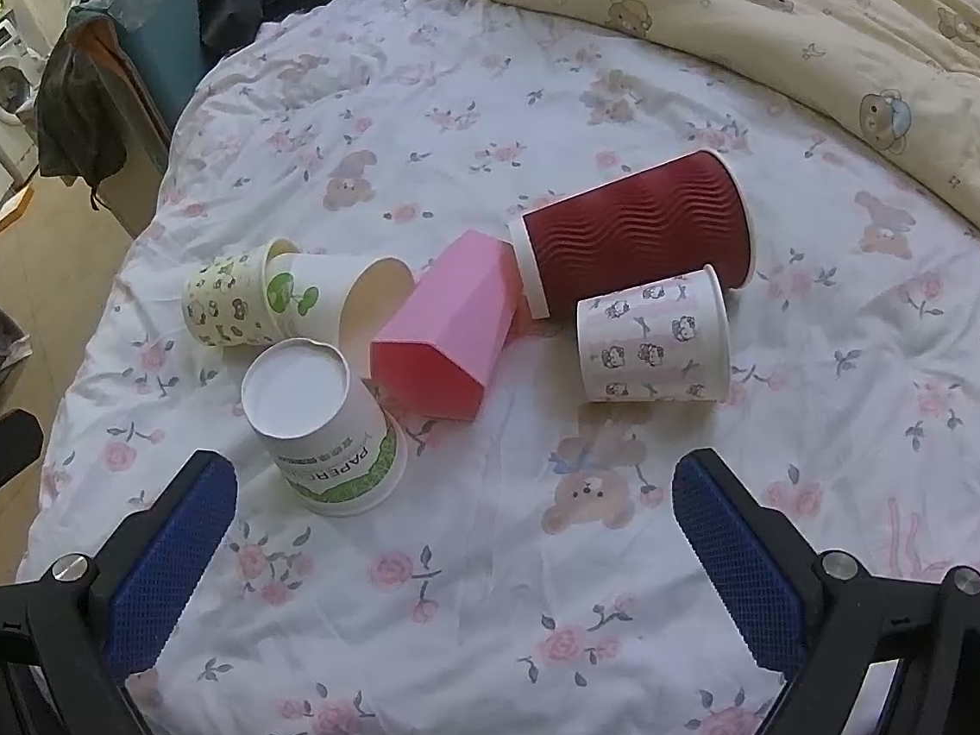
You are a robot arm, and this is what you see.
Operator: Which way would a fan aimed from the dark red ribbed cup at (635, 231) at the white-and-green paper cup at (323, 434) push the air, right or left as seen by the camera?
Robot: left
Operator: Where, right or left, would the cartoon cup at (220, 304) be in a top-bottom flipped copy of the picture?
Robot: left
Operator: Viewing this photo the right way up, on which side of the pink angular cup at (444, 322) does the cartoon cup at (220, 304) appear: right or left?
Robot: left
Operator: Camera's view: is rightward or leftward the way to push the white-and-green paper cup at (323, 434) so it ends up touching the dark red ribbed cup at (635, 231)?
Robot: rightward
